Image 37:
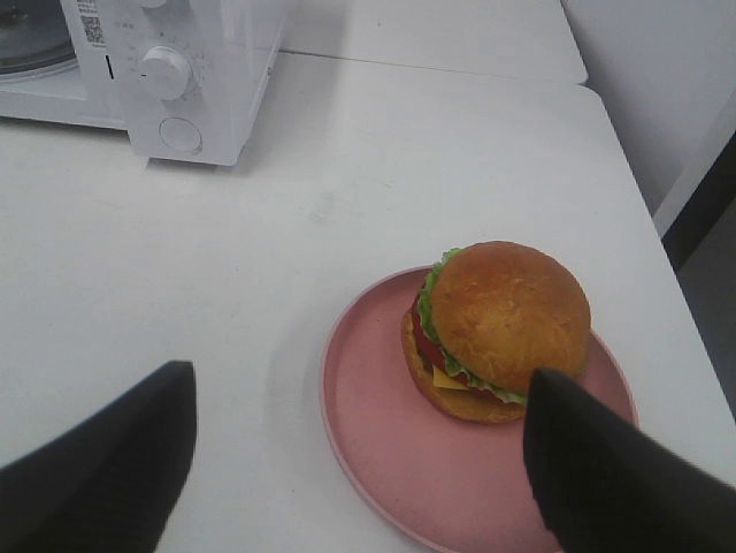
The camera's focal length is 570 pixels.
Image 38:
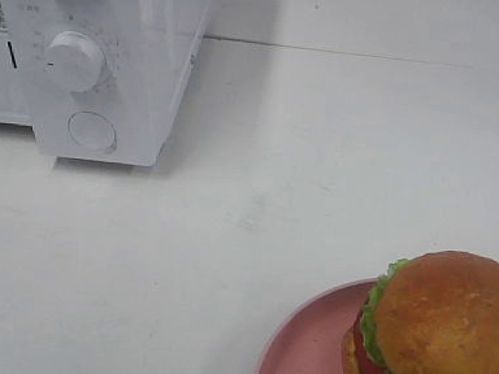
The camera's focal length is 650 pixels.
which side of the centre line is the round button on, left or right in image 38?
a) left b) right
a
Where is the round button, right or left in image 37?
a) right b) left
b
